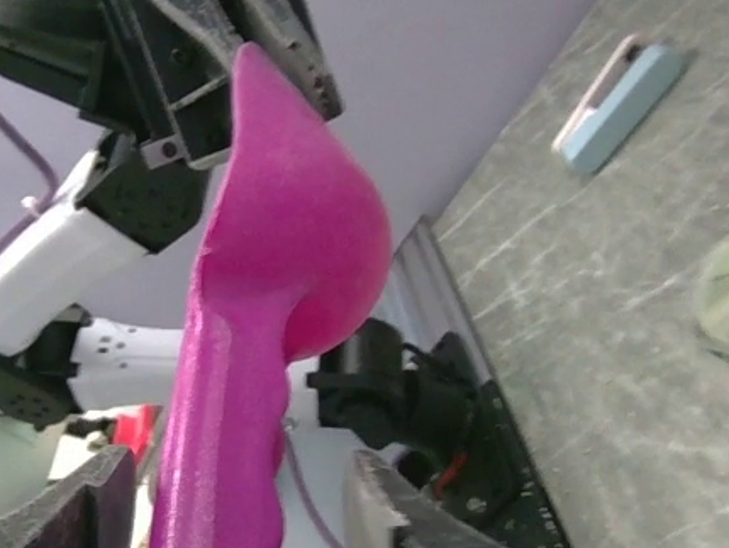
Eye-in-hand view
From the wrist camera view, is the scoop on the gripper's left side? no
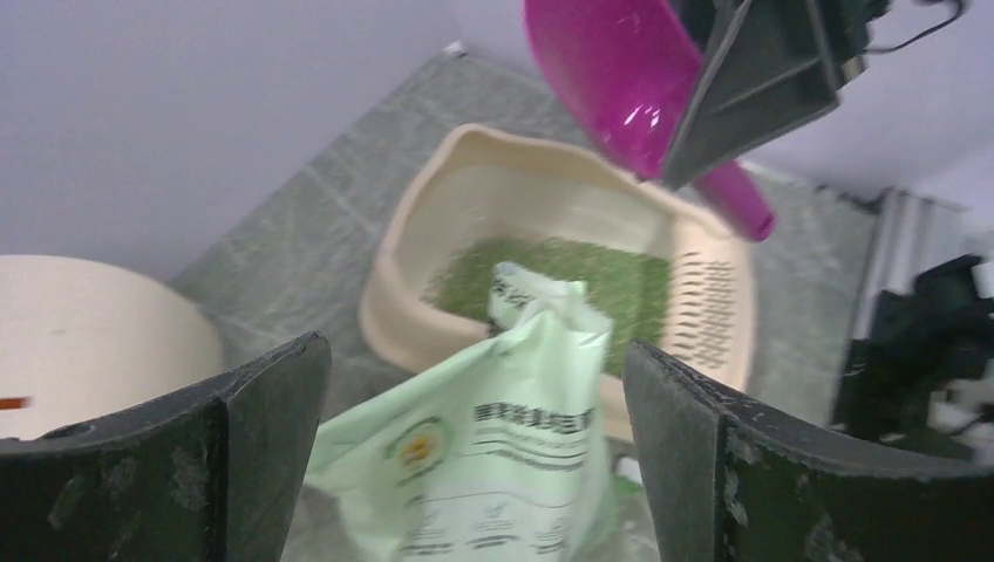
From the wrist camera view, is the bag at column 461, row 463 on the gripper's left side? yes
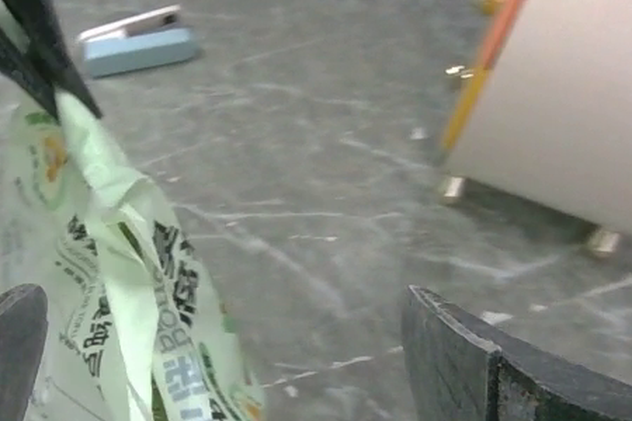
From the wrist camera view, is the bag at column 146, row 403 on the gripper's left side? yes
